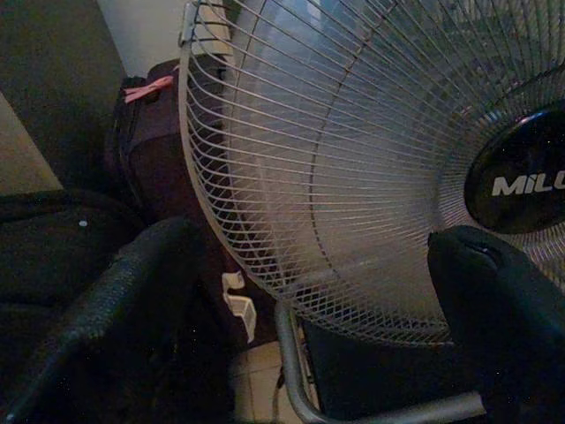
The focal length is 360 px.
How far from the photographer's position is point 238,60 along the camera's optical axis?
188 millimetres

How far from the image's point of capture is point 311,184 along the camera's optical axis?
0.231 metres

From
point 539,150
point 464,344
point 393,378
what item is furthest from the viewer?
point 393,378

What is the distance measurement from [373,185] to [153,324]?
0.186 meters

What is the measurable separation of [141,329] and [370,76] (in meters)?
0.170

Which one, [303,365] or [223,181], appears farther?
[303,365]

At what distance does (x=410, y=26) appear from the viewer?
0.175 metres

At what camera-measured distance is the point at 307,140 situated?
8.22 inches

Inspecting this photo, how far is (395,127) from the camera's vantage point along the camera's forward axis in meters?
0.209

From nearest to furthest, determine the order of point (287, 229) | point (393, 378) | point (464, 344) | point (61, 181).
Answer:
point (464, 344) → point (287, 229) → point (393, 378) → point (61, 181)

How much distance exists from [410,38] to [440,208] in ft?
0.360

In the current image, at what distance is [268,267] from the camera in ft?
0.957

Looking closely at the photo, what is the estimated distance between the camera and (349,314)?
0.322 m

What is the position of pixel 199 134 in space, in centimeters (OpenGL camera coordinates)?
(-5.3, 4.8, -22.3)

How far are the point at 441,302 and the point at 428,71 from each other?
139 mm

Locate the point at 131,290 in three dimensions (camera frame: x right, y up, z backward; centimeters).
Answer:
(-2.8, -1.4, -6.6)

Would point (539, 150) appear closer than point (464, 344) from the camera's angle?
No

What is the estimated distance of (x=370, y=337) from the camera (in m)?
0.331

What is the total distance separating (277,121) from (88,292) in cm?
16.0

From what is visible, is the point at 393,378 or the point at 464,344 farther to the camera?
the point at 393,378

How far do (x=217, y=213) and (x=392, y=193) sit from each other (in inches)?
4.93

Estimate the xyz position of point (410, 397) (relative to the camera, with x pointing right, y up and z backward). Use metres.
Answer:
(0.137, -0.203, -0.391)

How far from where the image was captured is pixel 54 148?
54.6cm
